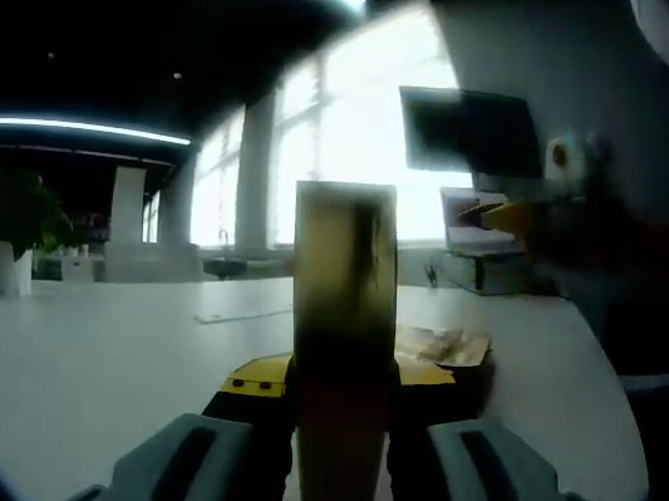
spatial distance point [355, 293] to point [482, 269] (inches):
42.4
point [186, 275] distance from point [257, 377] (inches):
44.5
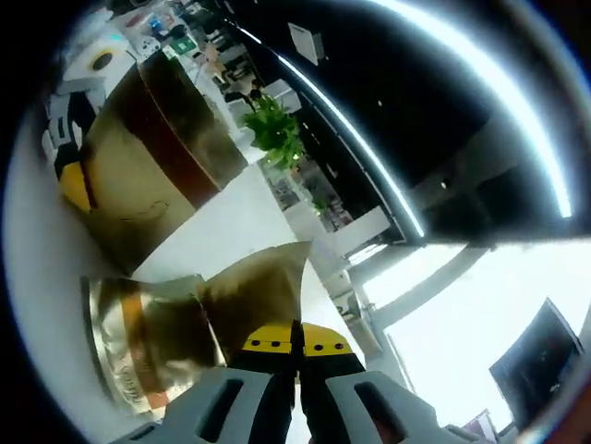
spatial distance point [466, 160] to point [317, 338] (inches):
114.8
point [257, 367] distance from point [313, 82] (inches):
201.3
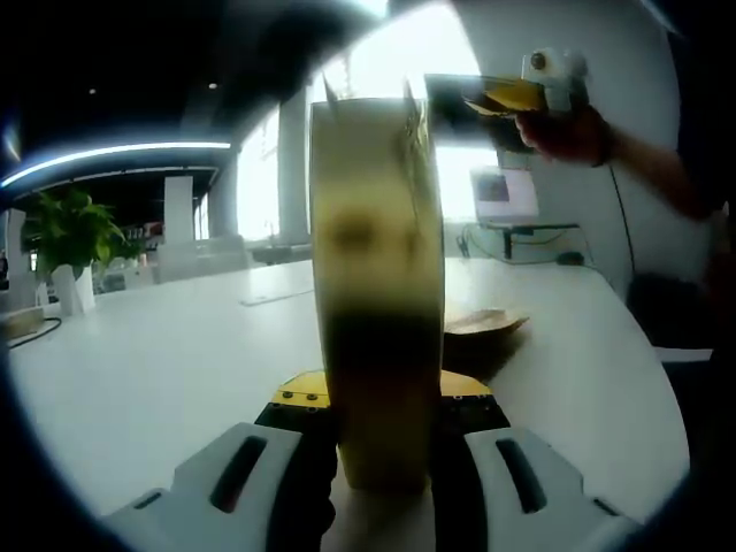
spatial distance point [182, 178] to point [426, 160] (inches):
253.3
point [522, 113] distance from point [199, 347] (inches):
17.2
